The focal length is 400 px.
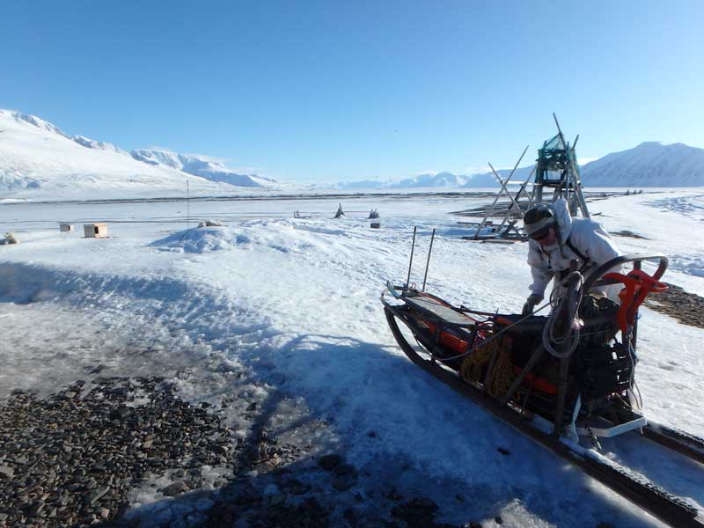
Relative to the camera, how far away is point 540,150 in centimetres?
1675

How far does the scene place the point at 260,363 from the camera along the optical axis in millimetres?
4957

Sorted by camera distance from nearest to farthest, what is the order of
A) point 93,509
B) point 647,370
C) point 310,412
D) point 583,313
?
point 93,509
point 583,313
point 310,412
point 647,370

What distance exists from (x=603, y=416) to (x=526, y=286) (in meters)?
6.27

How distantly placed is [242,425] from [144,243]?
10880mm

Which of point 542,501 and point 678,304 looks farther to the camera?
point 678,304

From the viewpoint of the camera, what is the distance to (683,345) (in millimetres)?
5879

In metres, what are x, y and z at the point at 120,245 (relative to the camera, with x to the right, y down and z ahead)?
(-6.85, -0.53, 11.77)

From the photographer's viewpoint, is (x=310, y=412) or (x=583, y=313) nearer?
(x=583, y=313)

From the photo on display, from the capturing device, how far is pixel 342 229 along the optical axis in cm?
1816

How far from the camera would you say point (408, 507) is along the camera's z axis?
2.88 metres

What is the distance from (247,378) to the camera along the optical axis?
183 inches

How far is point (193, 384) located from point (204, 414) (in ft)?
2.30

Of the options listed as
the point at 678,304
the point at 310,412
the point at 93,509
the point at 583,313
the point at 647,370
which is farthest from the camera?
the point at 678,304

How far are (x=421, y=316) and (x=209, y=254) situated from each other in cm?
721

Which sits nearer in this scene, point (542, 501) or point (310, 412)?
point (542, 501)

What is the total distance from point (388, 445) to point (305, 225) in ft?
53.6

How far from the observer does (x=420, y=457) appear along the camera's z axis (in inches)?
133

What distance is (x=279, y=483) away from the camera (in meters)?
3.09

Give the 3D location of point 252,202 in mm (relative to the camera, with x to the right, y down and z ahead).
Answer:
(-14080, -8622, 56219)

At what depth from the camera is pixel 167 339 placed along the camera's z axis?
19.1 feet

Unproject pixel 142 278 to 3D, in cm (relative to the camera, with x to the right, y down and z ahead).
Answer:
(-423, 29, 805)

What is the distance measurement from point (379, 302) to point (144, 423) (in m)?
4.38
